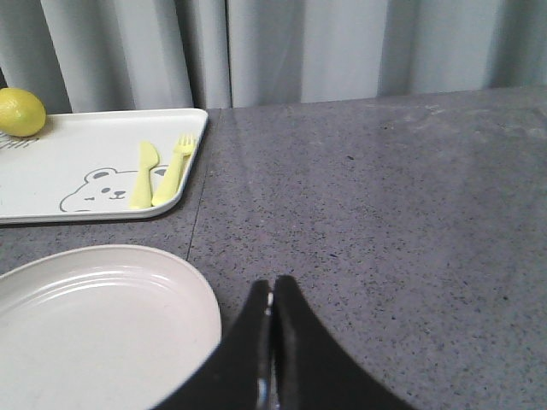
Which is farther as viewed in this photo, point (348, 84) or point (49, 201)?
point (348, 84)

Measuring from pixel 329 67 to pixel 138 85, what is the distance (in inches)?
11.73

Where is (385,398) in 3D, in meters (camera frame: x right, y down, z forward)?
(0.017, 0.030, 0.062)

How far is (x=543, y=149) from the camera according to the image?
0.486 metres

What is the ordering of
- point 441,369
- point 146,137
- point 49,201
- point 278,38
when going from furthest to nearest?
point 278,38, point 146,137, point 49,201, point 441,369

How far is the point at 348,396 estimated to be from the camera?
63mm

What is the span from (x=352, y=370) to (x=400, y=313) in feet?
0.800

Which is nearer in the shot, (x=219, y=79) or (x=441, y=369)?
(x=441, y=369)

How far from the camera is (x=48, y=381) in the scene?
266 mm

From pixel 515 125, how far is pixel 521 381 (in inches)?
15.51

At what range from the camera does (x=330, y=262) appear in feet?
1.129

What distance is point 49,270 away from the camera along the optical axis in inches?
12.86

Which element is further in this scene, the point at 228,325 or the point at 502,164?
the point at 502,164

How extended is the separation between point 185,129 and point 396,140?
11.09 inches

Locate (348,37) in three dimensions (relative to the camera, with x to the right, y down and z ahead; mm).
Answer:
(114, -233, 625)

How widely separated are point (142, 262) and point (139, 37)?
1.328 feet

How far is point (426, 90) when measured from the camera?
0.686 m

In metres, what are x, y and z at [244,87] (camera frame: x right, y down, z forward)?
(-0.040, -0.165, 0.648)

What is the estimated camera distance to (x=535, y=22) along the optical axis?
63.1 centimetres

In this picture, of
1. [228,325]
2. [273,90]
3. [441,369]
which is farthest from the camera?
[273,90]

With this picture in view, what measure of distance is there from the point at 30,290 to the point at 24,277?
1.1 centimetres

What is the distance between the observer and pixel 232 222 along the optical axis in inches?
15.69

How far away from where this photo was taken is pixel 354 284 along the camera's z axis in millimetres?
322
